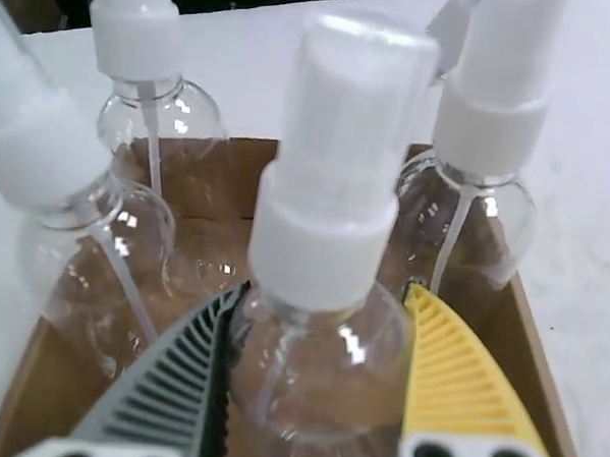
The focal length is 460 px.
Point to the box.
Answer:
(37, 399)

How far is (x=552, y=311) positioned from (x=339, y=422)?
0.143 metres

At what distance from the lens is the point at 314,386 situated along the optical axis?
8.9 centimetres

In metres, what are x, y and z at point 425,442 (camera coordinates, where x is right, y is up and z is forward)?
(0.019, -0.034, 0.075)

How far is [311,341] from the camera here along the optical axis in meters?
0.088

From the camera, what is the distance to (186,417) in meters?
0.082

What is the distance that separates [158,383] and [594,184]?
236 mm

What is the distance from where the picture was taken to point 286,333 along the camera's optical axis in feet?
0.291

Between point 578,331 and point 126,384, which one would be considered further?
point 578,331

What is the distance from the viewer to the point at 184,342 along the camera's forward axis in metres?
0.096

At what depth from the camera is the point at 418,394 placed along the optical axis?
84 millimetres

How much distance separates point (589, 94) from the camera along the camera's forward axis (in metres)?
0.282

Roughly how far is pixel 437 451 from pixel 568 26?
0.348m

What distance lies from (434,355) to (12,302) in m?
0.186

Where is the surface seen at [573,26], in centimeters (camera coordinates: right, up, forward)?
(18.8, 14.1, 32.6)

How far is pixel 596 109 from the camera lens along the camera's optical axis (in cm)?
27.3

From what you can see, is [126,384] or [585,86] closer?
[126,384]

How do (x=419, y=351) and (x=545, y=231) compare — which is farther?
(x=545, y=231)
